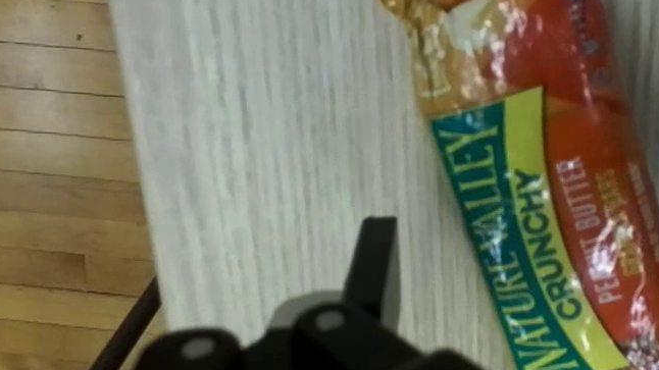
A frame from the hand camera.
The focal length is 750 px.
whats closer to the camera point x=150, y=147 or the granola bar located at x=545, y=198

The nearer one is the granola bar located at x=545, y=198.

Judging from the image, how far is the granola bar located at x=545, y=198 from point x=187, y=77?

Estimated: 9.0 cm.

Could you estimate how far point x=604, y=301 is from the camera?

Its depth is about 15.3 cm.

Tell me: point x=503, y=11 or point x=45, y=60, which is nearer the camera?

Point x=503, y=11 is closest.

Find the distance between point x=193, y=225 and the camera.

Its depth is about 20.0 cm.

For this image, determine the depth of point x=261, y=310.

I'd say 20.5 cm.

